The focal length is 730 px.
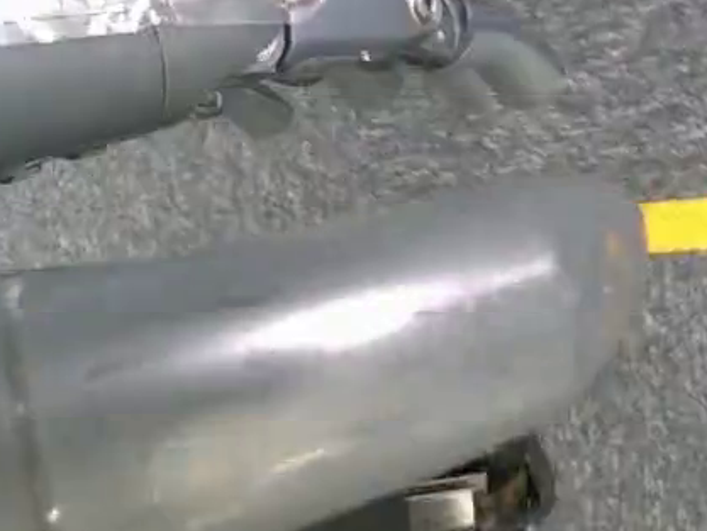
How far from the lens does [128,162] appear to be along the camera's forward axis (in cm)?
81.0

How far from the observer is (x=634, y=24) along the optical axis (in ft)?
2.030

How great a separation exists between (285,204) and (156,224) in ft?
0.503

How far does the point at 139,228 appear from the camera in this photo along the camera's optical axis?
80.2 cm

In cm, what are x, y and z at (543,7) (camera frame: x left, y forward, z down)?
(-17.3, 64.8, -23.5)

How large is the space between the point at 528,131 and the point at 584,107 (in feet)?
0.175

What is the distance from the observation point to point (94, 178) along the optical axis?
0.830 meters

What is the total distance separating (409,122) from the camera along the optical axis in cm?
69.3

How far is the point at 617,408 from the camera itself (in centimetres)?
62.5

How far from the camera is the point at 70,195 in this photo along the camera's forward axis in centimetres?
84.0

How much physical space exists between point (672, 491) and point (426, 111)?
1.334ft

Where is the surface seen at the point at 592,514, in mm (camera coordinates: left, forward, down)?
(-214, 634, 223)

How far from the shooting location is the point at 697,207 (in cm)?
60.0

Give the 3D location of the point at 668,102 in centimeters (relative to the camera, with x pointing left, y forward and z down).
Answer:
(-27.3, 60.8, -14.1)

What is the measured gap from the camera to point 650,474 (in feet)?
2.016
